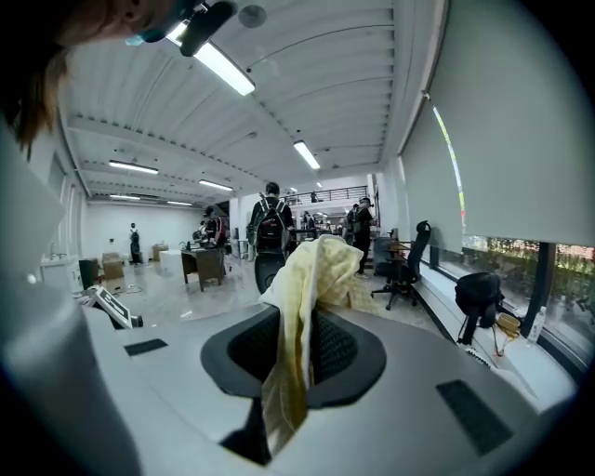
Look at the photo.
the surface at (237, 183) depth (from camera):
4.47 meters
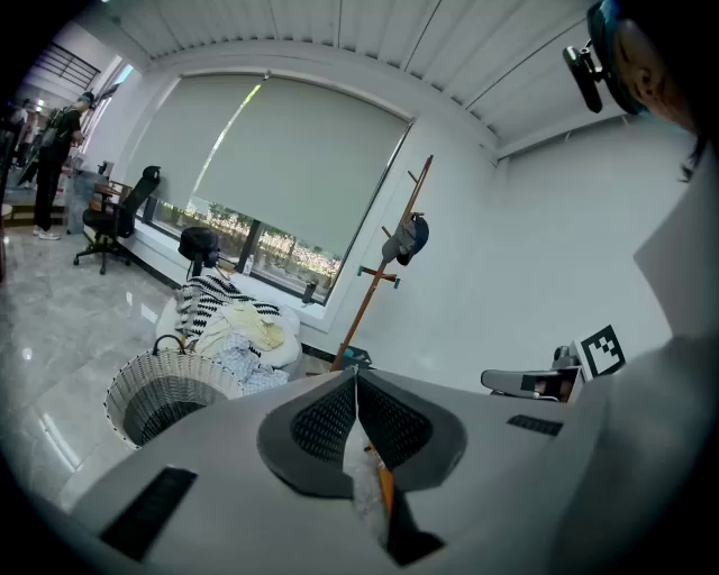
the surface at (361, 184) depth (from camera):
1.40 meters
